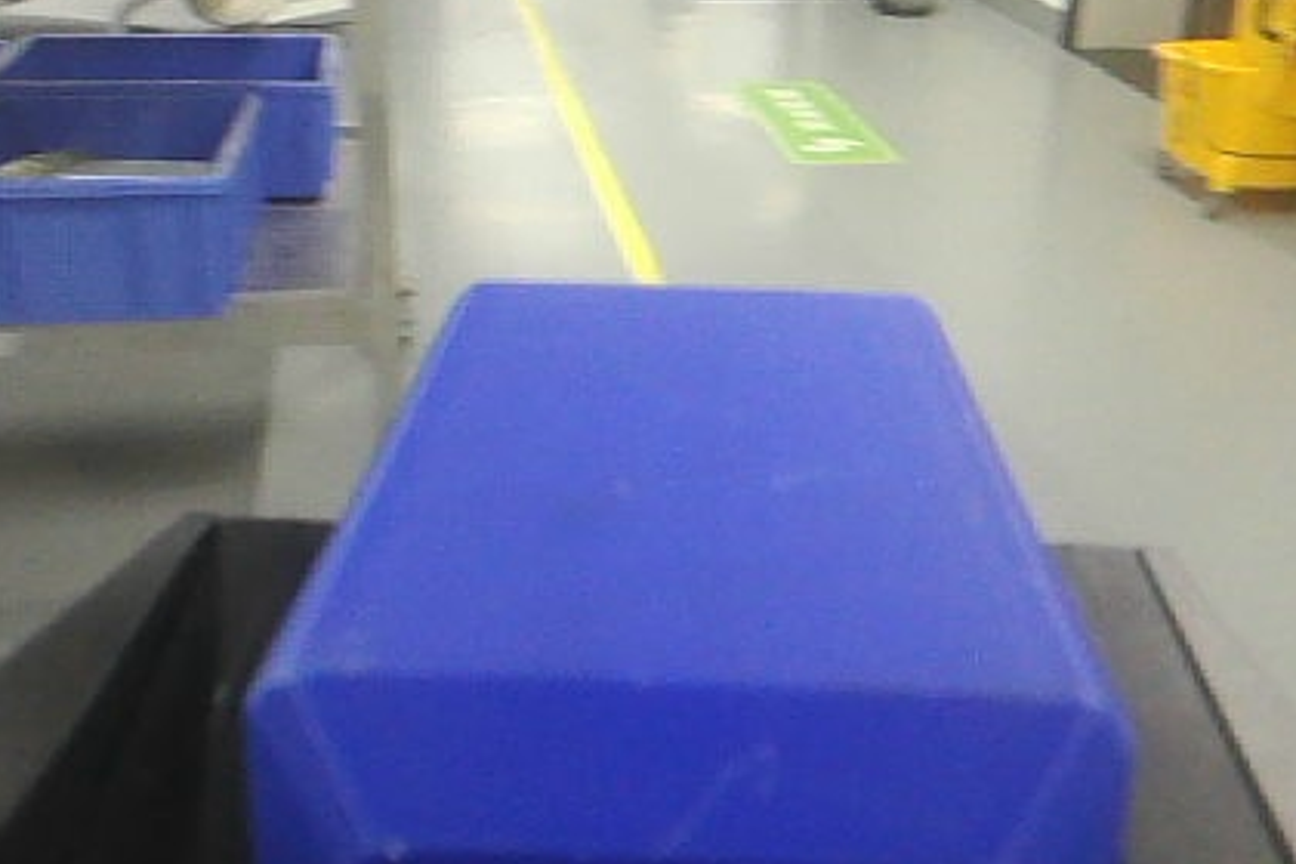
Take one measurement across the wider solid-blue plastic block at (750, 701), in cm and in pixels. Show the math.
Real span: about 4.2 cm
Opposite edges: (254, 692), (1121, 709)
Span in pixels = sqrt((1121 - 254)^2 + (709 - 692)^2) = 867 px
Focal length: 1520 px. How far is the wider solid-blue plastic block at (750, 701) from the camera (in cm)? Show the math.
Distance = focal length * real span / span in pixels = 1520 * 4.2 / 867 = 7.4 cm
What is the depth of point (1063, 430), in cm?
236.7
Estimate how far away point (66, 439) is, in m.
2.298
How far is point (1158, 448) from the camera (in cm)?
231.5
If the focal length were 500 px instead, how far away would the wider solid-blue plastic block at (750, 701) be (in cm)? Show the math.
Distance = focal length * real span / span in pixels = 500 * 4.2 / 867 = 2.4 cm
